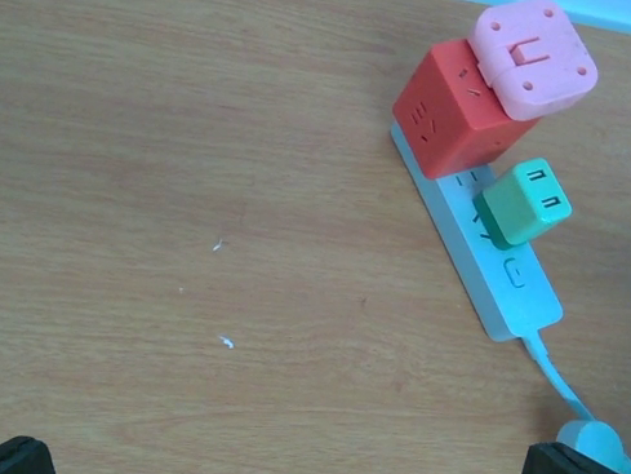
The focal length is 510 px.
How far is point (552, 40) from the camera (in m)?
0.278
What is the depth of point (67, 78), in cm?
33.5
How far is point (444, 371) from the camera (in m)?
0.325
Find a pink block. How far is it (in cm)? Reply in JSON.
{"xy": [537, 65], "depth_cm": 27.2}
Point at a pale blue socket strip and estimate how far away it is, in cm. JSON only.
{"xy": [511, 292], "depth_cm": 32.0}
